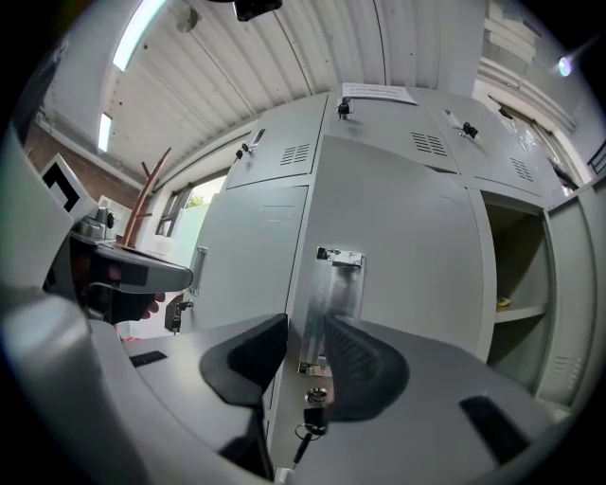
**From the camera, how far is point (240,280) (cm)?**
Approx. 24.1 cm

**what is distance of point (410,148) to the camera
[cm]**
Approx. 19.9 cm

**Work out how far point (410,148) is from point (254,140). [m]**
Approx. 0.462 m

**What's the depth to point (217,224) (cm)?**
Approx. 30.0 cm

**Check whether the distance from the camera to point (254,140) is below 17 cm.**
No

